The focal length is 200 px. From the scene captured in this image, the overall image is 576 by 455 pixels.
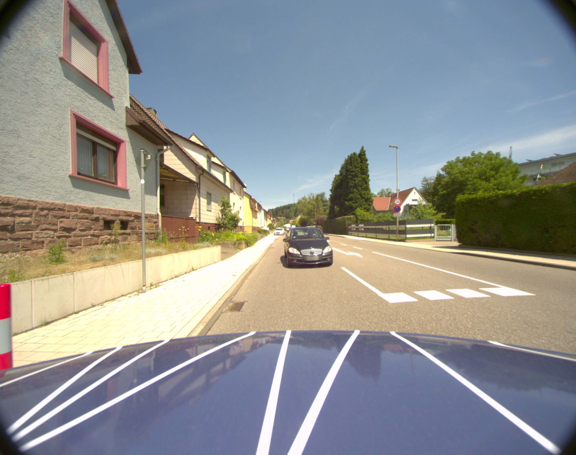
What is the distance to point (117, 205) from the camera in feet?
22.2

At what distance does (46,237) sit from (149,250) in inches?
96.7

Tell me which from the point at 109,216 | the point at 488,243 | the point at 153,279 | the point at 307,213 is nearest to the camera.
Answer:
the point at 153,279

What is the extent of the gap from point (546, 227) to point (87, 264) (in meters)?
14.3

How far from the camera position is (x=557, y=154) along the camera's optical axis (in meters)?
42.2

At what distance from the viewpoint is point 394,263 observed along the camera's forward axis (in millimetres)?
8514

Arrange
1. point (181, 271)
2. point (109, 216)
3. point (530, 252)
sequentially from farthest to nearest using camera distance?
point (530, 252) → point (109, 216) → point (181, 271)

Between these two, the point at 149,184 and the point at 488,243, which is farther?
the point at 488,243

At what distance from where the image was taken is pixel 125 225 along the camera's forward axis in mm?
7107

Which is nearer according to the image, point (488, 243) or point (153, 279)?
point (153, 279)

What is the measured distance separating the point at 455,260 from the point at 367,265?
390cm

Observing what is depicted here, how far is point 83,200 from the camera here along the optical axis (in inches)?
222

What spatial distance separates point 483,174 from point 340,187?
96.2 feet

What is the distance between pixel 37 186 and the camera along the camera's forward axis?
4561mm

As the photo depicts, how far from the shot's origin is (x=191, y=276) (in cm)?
647

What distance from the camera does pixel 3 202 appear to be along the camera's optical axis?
401cm

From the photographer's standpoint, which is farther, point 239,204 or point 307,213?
point 307,213

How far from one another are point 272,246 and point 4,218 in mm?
15115

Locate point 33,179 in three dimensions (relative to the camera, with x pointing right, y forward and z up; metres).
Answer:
(-5.67, 4.49, 1.11)

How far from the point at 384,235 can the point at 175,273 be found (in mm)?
18763

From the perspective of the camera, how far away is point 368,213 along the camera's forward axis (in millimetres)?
29976

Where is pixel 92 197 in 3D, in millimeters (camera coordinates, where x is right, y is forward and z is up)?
(-5724, 5893, 931)

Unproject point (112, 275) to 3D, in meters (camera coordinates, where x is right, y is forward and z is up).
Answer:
(-3.44, 3.93, -0.88)
